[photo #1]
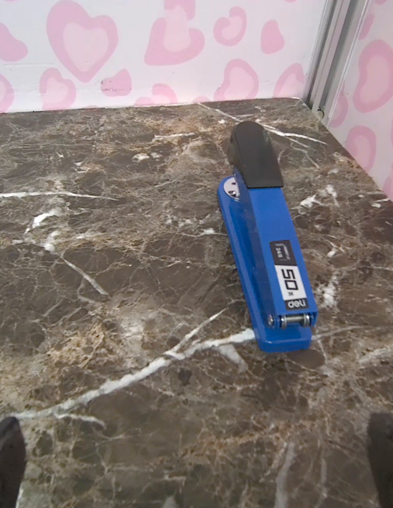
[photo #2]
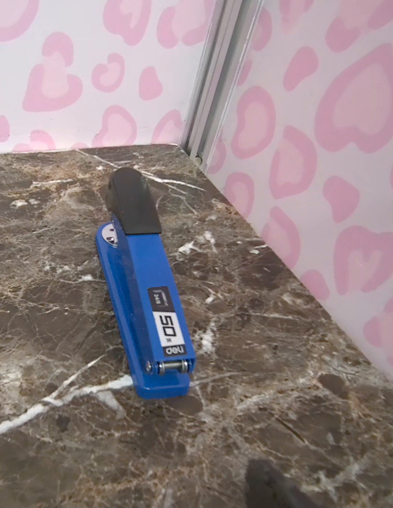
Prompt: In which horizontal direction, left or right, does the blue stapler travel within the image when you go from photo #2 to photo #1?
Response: right

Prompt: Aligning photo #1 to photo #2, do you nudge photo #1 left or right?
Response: left

